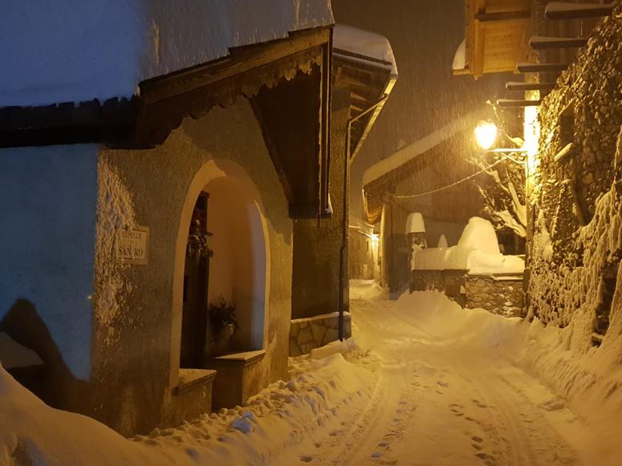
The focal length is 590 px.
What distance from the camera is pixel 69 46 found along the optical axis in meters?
4.10

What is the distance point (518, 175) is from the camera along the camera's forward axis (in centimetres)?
1779

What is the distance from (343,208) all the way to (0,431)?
30.8 feet

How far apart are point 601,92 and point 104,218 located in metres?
6.50

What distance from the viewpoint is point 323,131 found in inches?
299

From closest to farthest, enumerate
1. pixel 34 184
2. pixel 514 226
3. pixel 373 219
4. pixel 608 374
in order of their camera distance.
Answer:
pixel 34 184 < pixel 608 374 < pixel 514 226 < pixel 373 219

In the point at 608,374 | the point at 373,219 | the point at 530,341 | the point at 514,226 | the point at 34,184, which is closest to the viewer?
the point at 34,184

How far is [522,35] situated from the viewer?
13858mm

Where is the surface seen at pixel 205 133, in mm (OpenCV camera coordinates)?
(-1092, -1033, 6095)

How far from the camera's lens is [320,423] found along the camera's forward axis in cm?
621

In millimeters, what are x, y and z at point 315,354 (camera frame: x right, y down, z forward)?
(66, 2174, 10756)

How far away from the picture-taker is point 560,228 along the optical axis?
9594 mm

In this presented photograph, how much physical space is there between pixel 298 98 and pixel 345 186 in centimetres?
487

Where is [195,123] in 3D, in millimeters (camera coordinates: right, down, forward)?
(-1157, -1100, 5867)

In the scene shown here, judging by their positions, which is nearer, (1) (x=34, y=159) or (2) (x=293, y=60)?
(1) (x=34, y=159)

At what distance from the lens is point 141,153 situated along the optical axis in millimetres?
4812

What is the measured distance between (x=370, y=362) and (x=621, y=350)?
16.0ft

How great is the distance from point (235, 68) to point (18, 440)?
10.4ft

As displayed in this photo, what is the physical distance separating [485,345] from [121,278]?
9687 mm

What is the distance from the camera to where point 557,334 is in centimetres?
919

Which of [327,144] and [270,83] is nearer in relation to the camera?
[270,83]

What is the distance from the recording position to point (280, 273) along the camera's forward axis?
8.69 m

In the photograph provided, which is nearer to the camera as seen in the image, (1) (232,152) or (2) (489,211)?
(1) (232,152)
